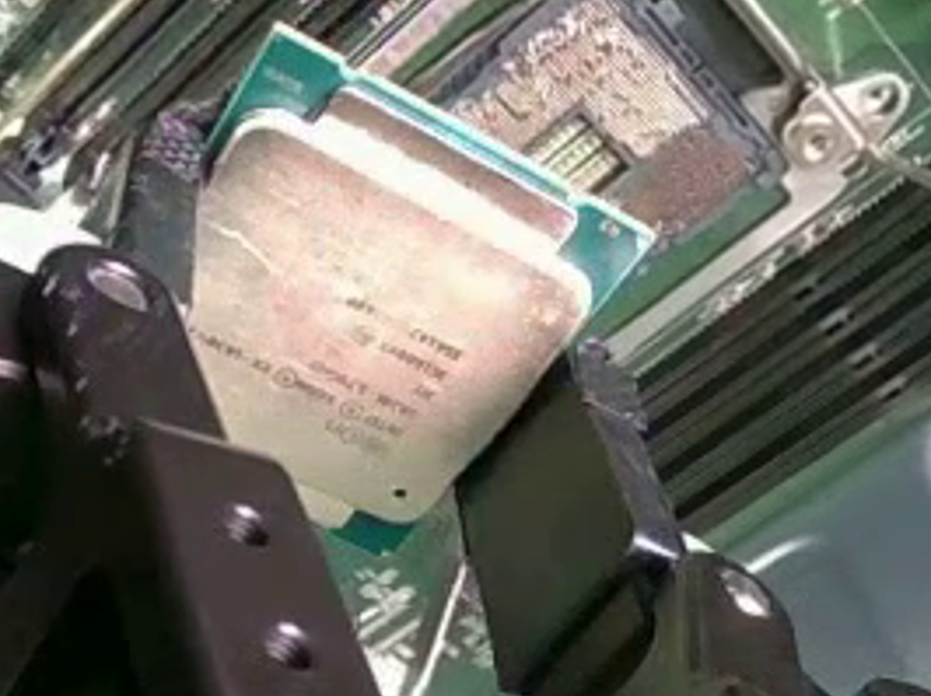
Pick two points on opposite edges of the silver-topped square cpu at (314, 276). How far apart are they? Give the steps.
True size ≈ 4.2 cm
Edges: (197, 210), (523, 395)
Size in pixels = √((523 − 197)² + (395 − 210)²) = 375 px
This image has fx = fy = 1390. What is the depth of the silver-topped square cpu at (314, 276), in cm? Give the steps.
Depth = focal length × true size / size in pixels = 1390 × 4.2 / 375 = 15.6 cm
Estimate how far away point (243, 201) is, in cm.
14.2
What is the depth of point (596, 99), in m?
0.228
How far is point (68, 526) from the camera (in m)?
0.096
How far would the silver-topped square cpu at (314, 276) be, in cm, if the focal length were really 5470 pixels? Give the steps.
Depth = focal length × true size / size in pixels = 5470 × 4.2 / 375 = 61.3 cm
